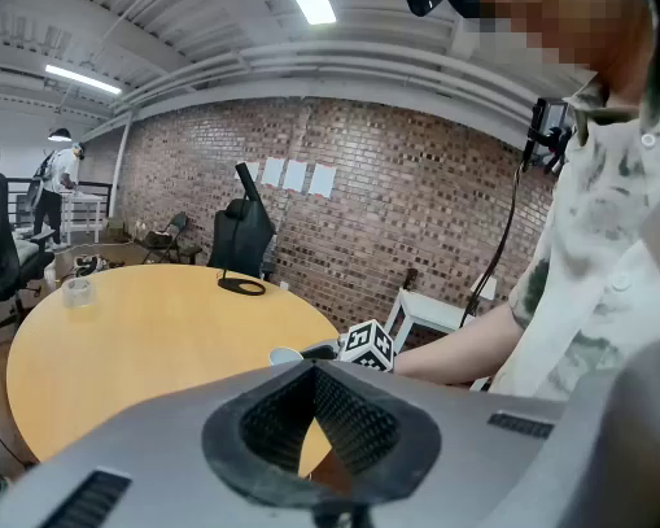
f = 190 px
Query: Tell me the distance from the viewpoint to the spot at (377, 216). Tell me briefly.
Result: Estimated at 5.6 ft.
Query: From the viewpoint of this shot, is the spot at (375, 302) under 4 ft away?
Result: Nope.
Query: which one closer to camera, the spot at (287, 143) or the spot at (471, 199)? Answer in a sentence.
Result: The spot at (471, 199) is closer.
Query: At what distance from the camera does the spot at (228, 230) appear? Tell me briefly.
Result: Somewhere near 4.6 ft.
Query: What is the distance between the camera and the spot at (304, 179)? Tell me briefly.
Result: Looks like 5.9 ft.
